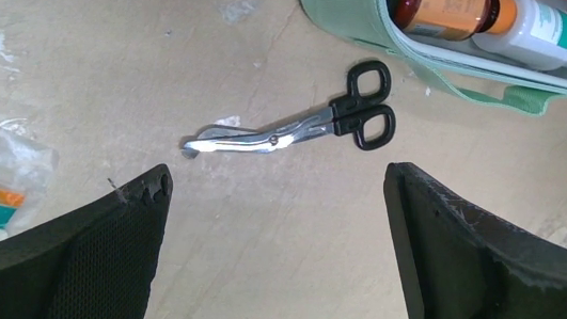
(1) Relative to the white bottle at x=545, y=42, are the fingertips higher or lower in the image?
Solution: In the image, the fingertips appear lower than the white bottle at x=545, y=42.
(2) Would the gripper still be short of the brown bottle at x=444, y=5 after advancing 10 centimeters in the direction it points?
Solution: yes
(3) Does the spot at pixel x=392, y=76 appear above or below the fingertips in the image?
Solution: The spot at pixel x=392, y=76 appears above the fingertips in the image.
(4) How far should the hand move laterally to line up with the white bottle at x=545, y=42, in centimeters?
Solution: 16.4 centimeters right, more or less.
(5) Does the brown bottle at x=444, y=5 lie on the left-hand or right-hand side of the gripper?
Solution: I'd say right.
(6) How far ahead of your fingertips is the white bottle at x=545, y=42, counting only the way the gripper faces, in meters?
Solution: About 0.150 meters, forward only.
